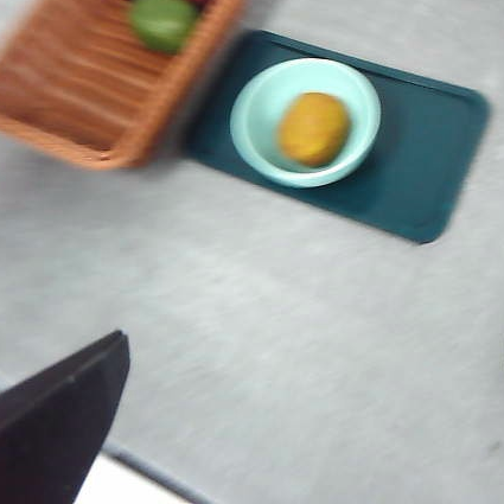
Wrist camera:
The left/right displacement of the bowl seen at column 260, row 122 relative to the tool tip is 5 cm to the left.
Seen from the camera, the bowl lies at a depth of 48 cm.
